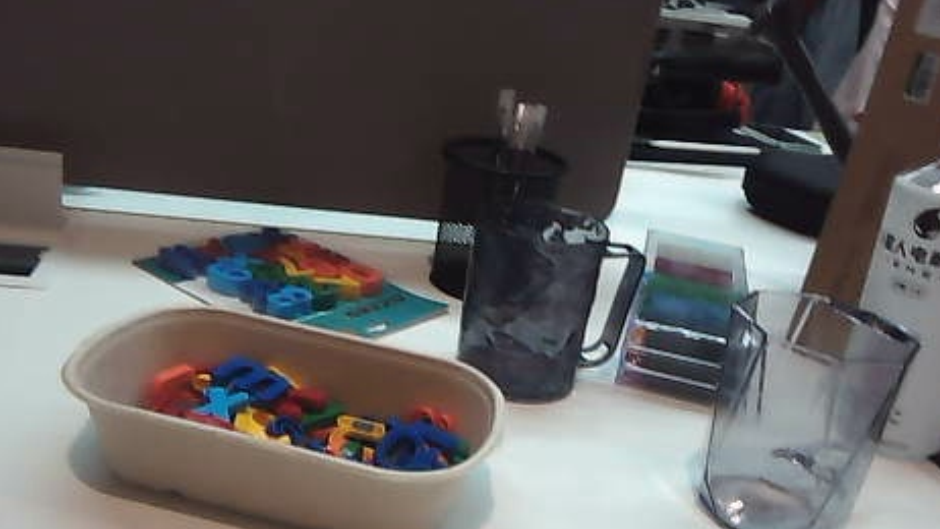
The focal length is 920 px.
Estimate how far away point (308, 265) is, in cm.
63.8
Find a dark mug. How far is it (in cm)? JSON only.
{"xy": [540, 253], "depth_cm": 49.1}
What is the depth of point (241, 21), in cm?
65.3
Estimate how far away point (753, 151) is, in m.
1.190
